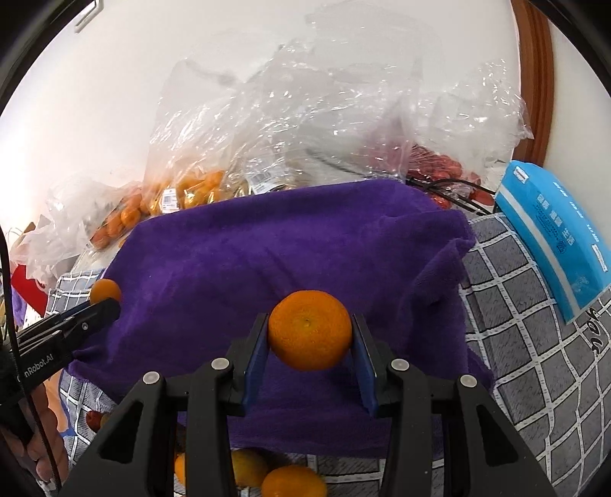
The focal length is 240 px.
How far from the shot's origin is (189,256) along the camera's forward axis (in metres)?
0.237

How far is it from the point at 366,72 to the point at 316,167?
0.119 meters

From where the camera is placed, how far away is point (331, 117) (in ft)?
0.636

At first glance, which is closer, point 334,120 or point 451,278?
point 451,278

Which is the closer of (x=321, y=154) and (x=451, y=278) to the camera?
(x=451, y=278)

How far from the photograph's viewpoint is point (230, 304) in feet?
0.610

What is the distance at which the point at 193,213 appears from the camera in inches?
9.61

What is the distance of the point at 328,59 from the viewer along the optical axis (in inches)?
6.03

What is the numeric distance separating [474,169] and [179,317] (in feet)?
1.231

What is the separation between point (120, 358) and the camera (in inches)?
6.23

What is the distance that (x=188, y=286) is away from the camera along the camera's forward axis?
20.9 centimetres

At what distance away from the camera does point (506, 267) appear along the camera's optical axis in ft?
0.501

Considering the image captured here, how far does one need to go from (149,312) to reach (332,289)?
18.2cm

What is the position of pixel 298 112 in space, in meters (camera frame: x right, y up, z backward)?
(-0.011, 0.149, -0.203)

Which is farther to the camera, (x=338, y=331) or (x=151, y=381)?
(x=338, y=331)

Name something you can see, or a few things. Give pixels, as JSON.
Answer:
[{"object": "checked cloth", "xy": [534, 344]}]

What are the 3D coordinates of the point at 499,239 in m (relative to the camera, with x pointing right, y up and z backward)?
(0.178, 0.020, -0.168)

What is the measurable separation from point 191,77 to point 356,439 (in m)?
0.361
